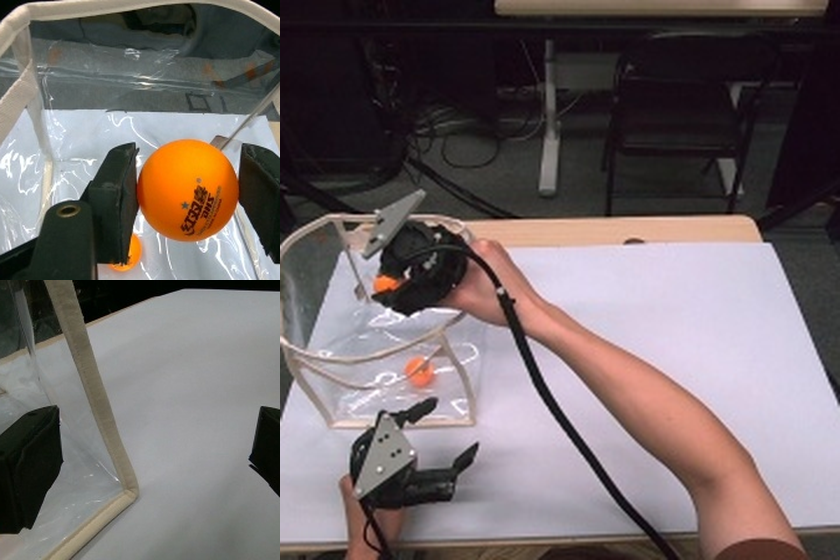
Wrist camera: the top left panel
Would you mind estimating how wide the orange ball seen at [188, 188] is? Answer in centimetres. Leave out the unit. 3.2
